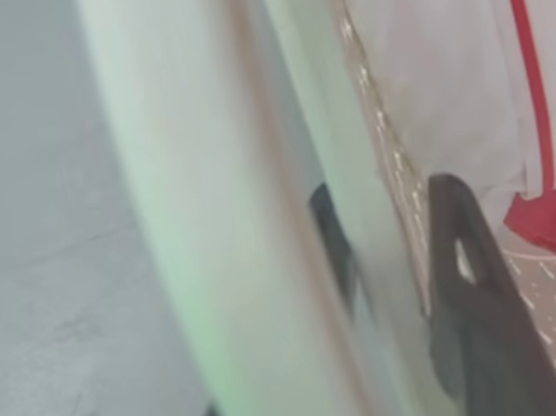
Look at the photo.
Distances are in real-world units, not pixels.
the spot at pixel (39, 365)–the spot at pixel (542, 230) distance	6.8 inches.
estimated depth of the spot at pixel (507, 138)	7.3 inches.
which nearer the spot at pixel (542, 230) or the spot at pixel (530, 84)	The spot at pixel (530, 84).
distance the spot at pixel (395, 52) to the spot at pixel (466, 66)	0.8 inches.
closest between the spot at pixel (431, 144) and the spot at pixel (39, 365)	The spot at pixel (431, 144).
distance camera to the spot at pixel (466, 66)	7.1 inches.
